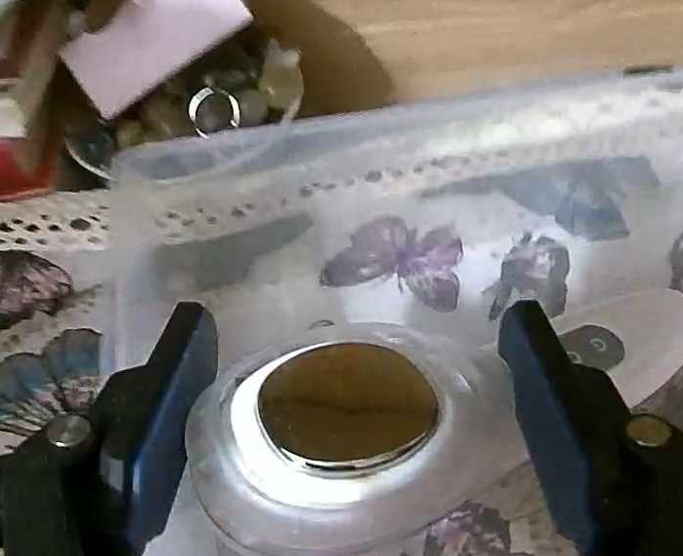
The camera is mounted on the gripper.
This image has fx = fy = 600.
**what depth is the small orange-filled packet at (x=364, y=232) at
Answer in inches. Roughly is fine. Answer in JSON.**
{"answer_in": null}

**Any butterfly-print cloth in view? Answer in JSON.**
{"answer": true}

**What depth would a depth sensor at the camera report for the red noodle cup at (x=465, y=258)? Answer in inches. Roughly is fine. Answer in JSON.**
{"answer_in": null}

